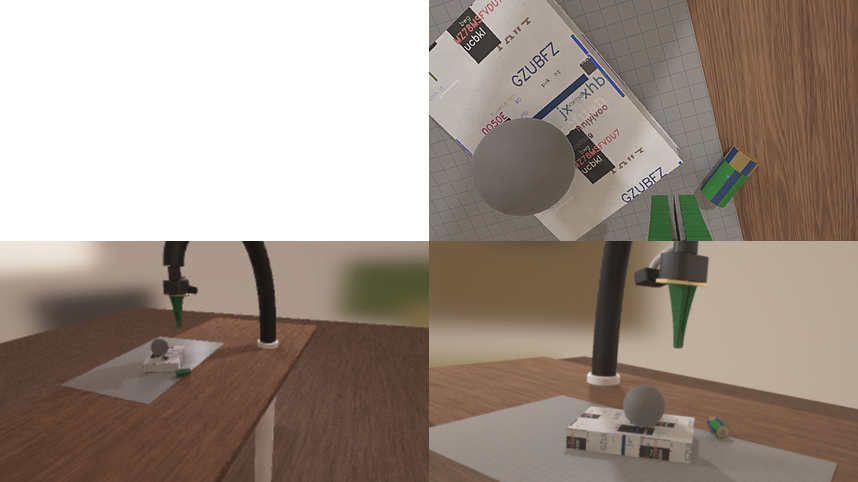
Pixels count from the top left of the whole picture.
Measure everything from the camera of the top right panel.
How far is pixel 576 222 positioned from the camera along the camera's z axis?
0.260 meters

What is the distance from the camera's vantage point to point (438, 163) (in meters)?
0.282

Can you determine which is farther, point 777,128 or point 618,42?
point 777,128

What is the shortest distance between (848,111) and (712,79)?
12.4cm

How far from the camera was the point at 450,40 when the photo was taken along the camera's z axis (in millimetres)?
220

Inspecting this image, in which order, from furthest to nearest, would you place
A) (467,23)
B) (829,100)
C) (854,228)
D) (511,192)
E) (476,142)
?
(854,228) > (829,100) > (476,142) > (467,23) > (511,192)

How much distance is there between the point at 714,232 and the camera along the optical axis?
29.8cm

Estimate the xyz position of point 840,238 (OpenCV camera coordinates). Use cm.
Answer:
(19.5, 11.7, 30.0)

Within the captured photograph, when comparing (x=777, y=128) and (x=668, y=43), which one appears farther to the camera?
(x=777, y=128)

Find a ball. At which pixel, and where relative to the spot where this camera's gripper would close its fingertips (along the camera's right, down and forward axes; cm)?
(522,166), offset (-8.2, -0.5, 5.9)

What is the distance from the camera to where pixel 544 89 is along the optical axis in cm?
22.9

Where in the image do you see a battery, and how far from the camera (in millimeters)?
(729, 176), 254 millimeters

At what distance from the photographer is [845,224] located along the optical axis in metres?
0.295

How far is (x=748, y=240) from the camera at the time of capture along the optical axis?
302 mm

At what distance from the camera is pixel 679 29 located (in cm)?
24.5

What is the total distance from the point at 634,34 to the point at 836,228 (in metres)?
0.269

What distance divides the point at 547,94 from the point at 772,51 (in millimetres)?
185

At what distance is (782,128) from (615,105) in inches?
5.96

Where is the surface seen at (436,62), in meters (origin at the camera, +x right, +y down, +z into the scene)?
(-0.153, -0.043, 0.224)

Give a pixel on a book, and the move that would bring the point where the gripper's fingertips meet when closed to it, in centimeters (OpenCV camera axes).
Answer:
(553, 87), offset (-7.9, -5.7, 10.9)
